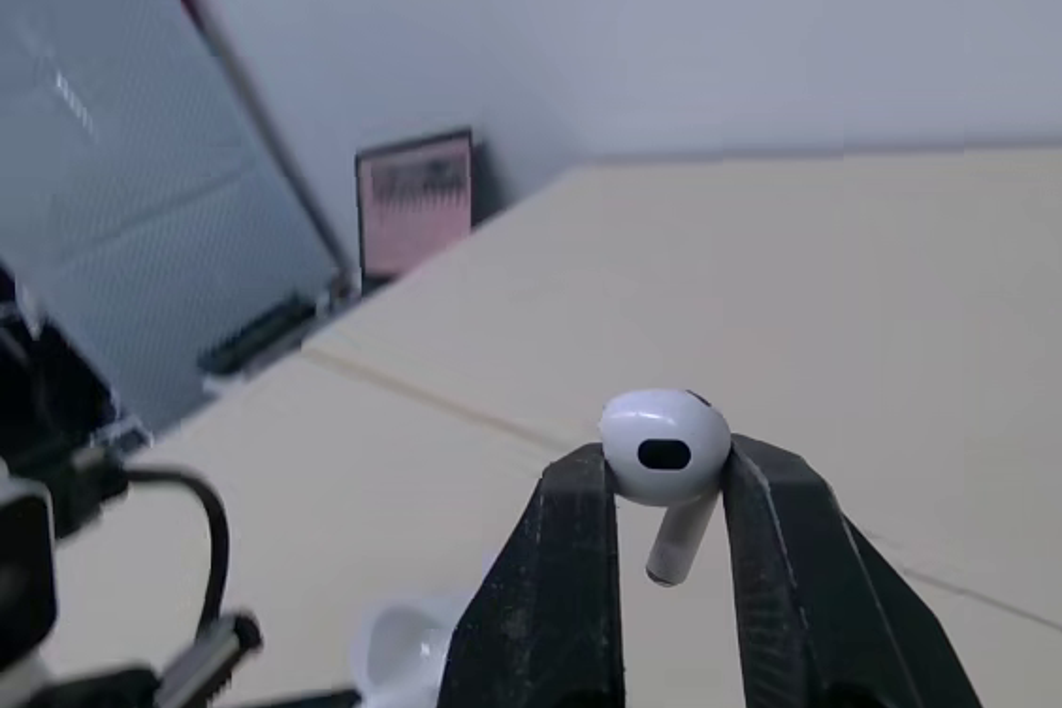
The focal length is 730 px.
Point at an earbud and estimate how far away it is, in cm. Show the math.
Position in the image: (667, 443)
Endpoints: (630, 497), (723, 462)
Size in the image = √((723 - 630)² + (497 - 462)²) = 99 px
Real size ≈ 1.3 cm
Depth = focal length × real size / size in the image = 730 × 1.3 / 99 = 9.6 cm
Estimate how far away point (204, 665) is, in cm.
16.4
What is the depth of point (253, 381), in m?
0.699
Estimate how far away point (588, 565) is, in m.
0.069
